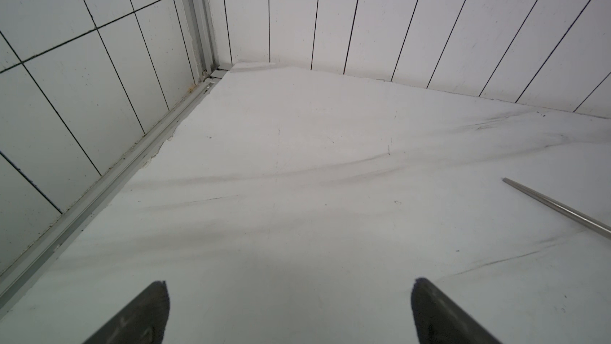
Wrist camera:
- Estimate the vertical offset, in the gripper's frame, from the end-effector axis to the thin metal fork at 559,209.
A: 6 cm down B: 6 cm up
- A
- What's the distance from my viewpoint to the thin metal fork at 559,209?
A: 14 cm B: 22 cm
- B
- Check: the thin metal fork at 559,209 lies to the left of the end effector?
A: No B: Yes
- A
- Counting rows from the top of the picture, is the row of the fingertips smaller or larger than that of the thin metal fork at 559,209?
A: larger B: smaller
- A
